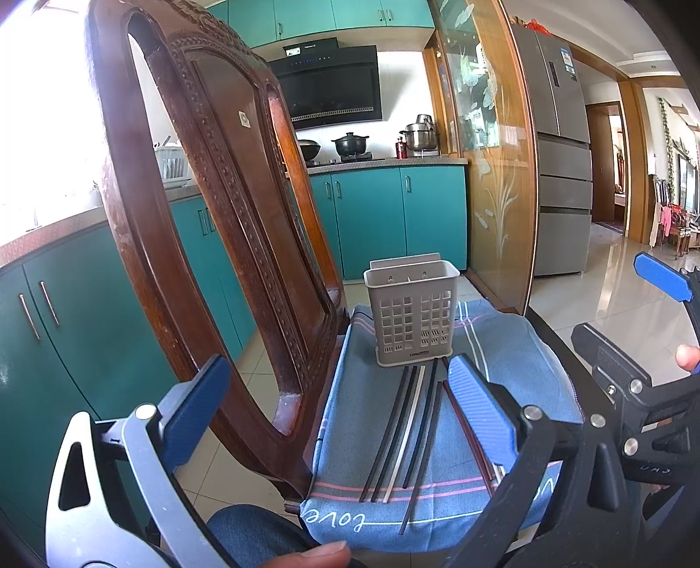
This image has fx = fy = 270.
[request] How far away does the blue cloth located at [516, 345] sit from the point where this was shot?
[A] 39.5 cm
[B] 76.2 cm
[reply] A
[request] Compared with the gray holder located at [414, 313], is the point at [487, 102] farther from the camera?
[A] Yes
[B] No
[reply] A
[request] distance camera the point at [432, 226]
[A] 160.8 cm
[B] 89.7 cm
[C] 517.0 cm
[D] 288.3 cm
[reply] A
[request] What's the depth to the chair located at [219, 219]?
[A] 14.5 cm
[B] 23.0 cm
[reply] B
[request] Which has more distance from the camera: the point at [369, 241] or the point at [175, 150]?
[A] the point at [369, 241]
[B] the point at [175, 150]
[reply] A
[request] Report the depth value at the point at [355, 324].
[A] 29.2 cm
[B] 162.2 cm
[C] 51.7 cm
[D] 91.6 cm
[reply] C
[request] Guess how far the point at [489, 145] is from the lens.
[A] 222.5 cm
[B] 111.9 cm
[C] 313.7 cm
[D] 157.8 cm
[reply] B
